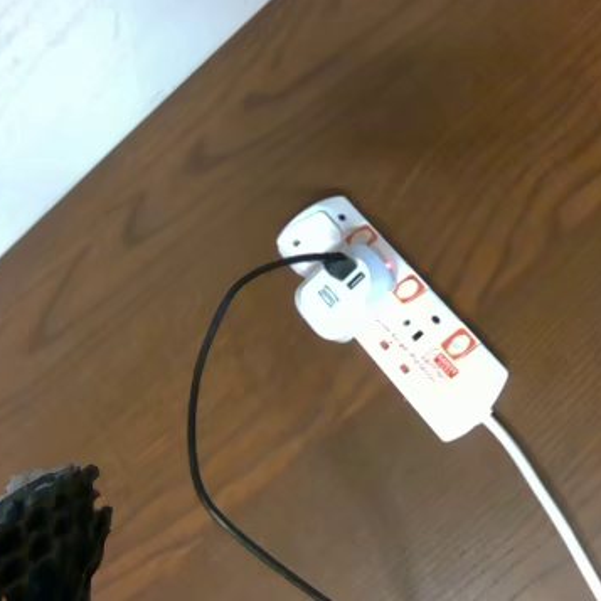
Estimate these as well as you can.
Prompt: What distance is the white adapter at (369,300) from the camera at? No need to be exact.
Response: 38 cm

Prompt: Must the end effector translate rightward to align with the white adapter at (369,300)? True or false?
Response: true

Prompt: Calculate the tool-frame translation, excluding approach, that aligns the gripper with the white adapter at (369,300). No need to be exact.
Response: 1 cm to the right / 9 cm down

